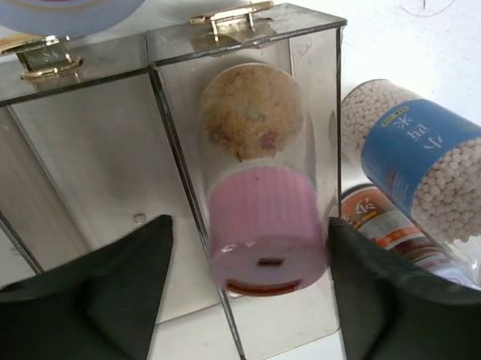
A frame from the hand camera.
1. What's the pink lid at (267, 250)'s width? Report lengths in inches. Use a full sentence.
The estimated width of the pink lid at (267, 250) is 1.5 in.
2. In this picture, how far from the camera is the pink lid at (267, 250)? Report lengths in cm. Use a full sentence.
The camera is separated from the pink lid at (267, 250) by 11.8 cm.
